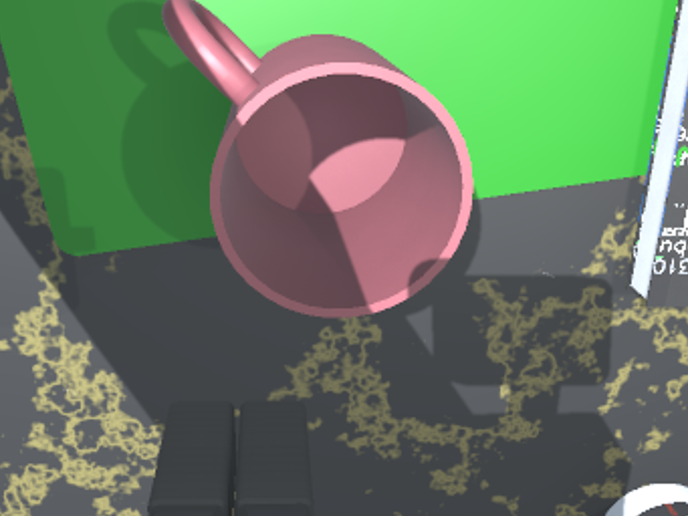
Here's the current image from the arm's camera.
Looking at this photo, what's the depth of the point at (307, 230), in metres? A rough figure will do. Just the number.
0.31
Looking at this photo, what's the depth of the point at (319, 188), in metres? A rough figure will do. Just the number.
0.33
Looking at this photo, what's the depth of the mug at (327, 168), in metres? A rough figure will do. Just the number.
0.32
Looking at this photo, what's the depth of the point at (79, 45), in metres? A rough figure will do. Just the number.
0.30
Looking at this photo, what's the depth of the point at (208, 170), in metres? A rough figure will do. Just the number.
0.32
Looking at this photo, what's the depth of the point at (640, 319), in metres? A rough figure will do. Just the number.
0.37
